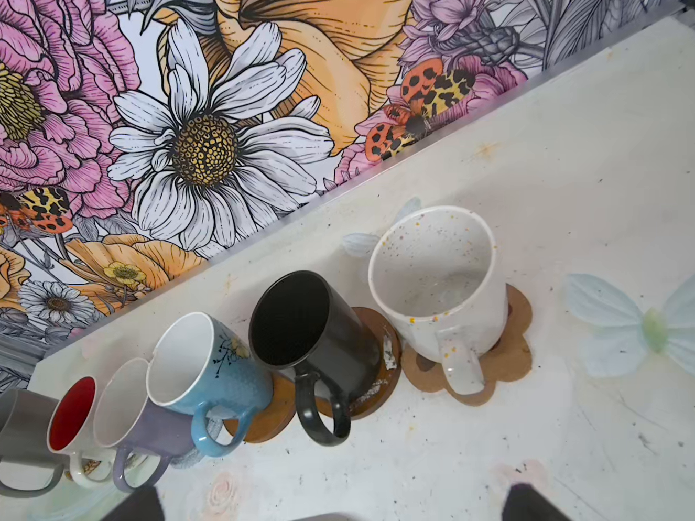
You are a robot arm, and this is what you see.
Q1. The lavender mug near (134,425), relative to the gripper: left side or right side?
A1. left

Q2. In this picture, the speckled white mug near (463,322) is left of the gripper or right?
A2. right

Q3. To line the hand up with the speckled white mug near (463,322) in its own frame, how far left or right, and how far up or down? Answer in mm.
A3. 87 to the right and 25 down

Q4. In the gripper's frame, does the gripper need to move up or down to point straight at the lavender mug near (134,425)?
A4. down

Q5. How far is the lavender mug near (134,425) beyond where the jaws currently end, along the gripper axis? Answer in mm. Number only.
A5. 180

